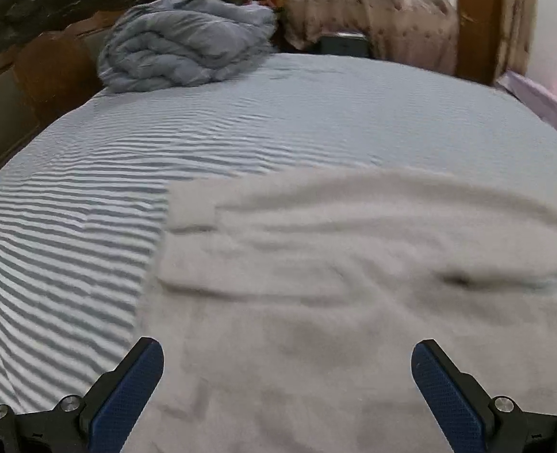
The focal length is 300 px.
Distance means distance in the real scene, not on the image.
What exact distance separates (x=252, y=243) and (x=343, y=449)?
0.20 meters

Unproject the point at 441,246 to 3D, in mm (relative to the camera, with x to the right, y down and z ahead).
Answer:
(171, 18, 274)

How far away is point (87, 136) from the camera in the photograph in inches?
22.52

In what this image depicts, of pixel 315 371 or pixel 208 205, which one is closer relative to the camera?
pixel 315 371

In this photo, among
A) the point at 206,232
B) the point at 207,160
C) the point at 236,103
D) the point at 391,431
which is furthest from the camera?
the point at 236,103

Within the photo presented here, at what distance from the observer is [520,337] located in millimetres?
199

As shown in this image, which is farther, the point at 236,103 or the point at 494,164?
the point at 236,103

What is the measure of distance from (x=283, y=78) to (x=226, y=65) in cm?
20.8

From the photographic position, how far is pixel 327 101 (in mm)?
628

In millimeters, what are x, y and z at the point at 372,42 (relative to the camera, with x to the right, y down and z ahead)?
(1043, -2123, 2758)

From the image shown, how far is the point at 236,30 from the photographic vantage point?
31.85 inches

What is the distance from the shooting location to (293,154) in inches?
16.73

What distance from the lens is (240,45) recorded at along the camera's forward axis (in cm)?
84.8

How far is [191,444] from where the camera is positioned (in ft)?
0.50

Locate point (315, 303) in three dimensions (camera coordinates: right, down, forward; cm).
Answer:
(3.1, 6.4, 23.7)

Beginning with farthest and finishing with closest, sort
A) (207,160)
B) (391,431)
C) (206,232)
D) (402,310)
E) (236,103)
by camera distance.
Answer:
(236,103) → (207,160) → (206,232) → (402,310) → (391,431)

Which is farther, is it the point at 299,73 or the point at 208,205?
the point at 299,73

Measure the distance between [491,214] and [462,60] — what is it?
11.831 ft

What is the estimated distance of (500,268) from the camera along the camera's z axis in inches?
9.97

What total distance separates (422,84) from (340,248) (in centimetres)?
91.4

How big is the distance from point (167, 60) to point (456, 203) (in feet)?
2.96

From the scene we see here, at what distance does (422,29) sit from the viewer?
97.84 inches

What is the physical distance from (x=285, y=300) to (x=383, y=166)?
266 millimetres
